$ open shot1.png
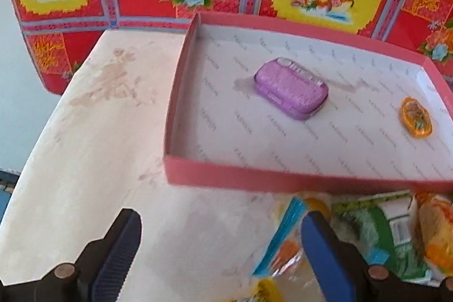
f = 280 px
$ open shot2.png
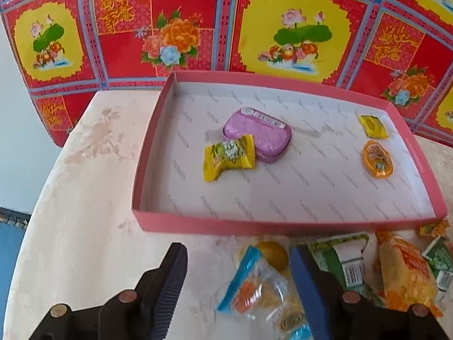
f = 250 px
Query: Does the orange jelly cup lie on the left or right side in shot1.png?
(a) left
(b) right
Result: (b)
